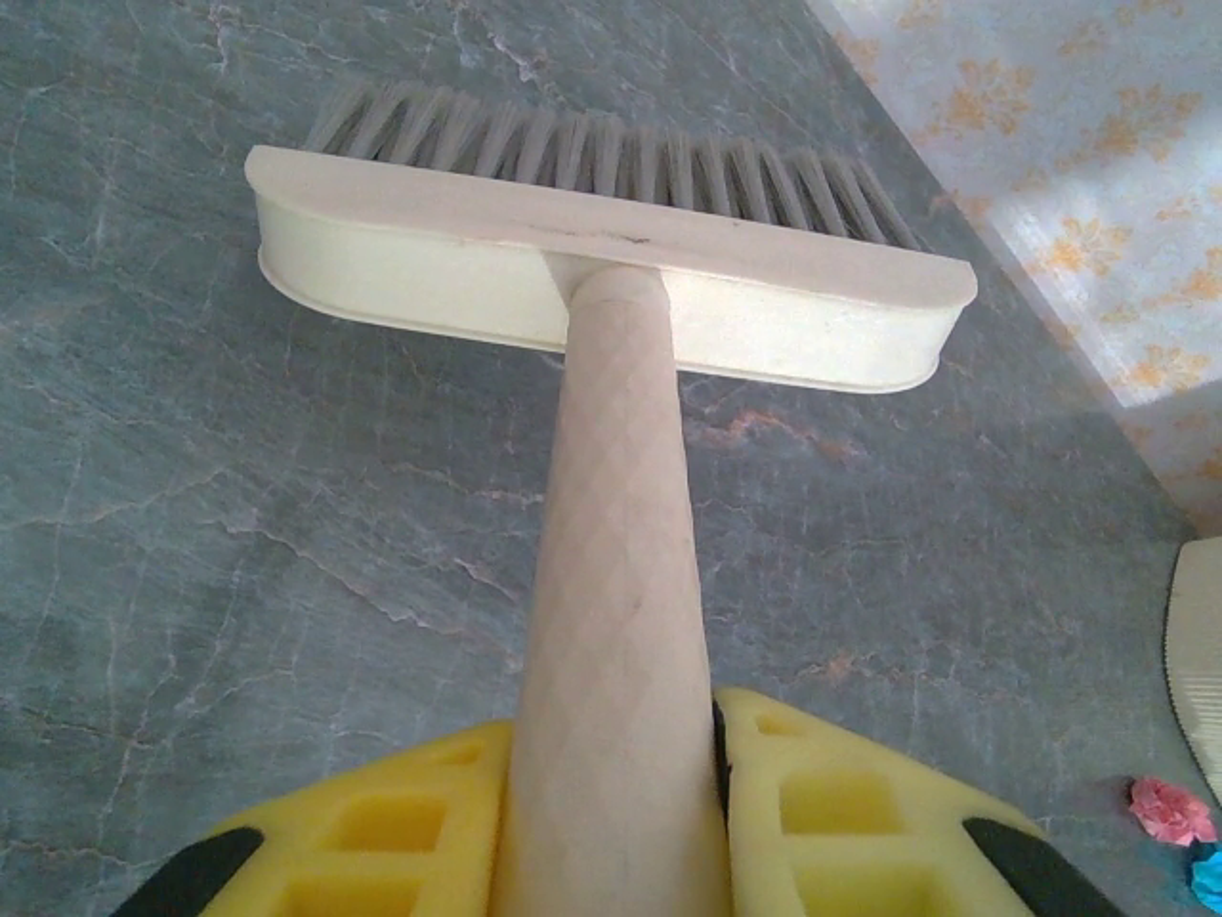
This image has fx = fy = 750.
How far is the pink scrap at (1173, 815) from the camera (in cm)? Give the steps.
Physical size: about 3.5 cm
Endpoints: (1164, 840), (1183, 788)
Size in pixels = sqrt((1183 - 1164)^2 + (840 - 788)^2) = 55 px
Depth = focal length * physical size / size in pixels = 750 * 3.5 / 55 = 47.7 cm
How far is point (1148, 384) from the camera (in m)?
0.61
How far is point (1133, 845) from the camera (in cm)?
46.4
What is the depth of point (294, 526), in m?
0.20
